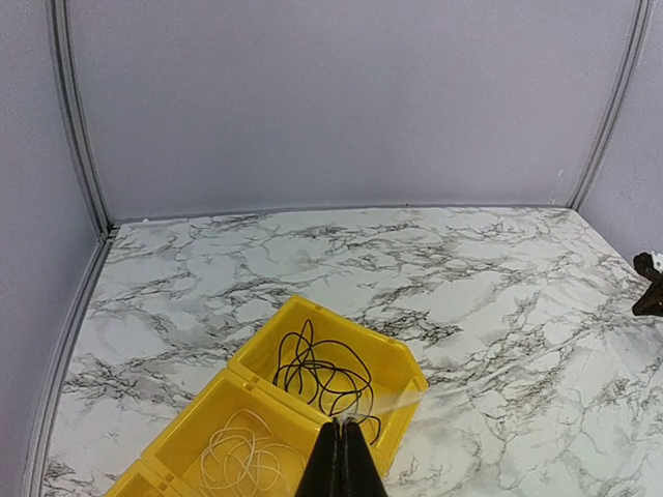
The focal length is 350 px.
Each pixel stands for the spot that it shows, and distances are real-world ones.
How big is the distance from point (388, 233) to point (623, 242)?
0.655 meters

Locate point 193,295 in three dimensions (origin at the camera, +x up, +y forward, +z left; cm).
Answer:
(-5.8, 47.8, 21.1)

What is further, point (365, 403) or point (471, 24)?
point (471, 24)

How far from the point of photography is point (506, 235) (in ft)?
2.206

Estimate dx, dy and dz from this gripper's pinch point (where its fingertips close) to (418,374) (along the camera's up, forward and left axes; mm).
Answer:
(-74, 262, -85)

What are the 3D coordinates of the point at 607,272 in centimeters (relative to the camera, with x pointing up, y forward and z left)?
(-3.8, 60.8, -58.9)

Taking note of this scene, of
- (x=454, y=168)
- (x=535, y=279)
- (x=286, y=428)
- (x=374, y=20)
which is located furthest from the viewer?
(x=454, y=168)

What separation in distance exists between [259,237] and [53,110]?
1.423 feet

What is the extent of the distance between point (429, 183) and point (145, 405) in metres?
0.656

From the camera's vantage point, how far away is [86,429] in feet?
0.974

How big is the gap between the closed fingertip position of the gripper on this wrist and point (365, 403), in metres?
0.302

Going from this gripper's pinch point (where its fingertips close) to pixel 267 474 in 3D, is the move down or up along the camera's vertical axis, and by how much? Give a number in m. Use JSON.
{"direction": "down", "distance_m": 0.165}

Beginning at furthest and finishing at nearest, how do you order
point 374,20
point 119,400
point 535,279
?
point 535,279
point 374,20
point 119,400

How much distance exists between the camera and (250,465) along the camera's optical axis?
30.2 cm

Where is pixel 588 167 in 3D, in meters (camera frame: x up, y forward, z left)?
(0.243, 0.770, -0.689)

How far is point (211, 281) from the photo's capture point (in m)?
0.506

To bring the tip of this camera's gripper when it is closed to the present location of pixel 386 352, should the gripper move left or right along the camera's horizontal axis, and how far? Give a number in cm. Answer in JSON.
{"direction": "right", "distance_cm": 5.1}

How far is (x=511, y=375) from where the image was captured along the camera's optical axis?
16.20 inches

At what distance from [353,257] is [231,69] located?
37.4 centimetres

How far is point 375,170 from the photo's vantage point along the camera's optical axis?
679 mm

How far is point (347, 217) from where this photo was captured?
66.6 centimetres

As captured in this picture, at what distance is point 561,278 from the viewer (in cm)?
58.0

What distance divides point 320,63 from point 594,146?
29.52 inches

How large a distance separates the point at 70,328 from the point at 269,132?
472mm

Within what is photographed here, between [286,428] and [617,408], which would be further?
[617,408]

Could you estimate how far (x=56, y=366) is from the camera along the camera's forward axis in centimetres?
37.2
